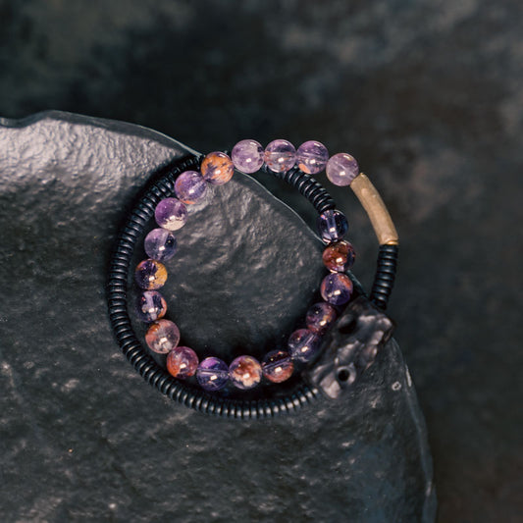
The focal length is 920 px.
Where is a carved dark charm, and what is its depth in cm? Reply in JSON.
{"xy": [351, 346], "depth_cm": 21.3}
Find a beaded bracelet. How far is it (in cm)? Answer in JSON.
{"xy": [166, 247], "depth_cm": 22.3}
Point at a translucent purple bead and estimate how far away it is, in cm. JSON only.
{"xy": [337, 288], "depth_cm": 22.2}
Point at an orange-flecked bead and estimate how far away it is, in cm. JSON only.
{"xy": [217, 168], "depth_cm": 22.3}
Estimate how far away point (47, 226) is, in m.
0.227
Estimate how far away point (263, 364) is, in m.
0.223
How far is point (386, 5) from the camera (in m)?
0.269
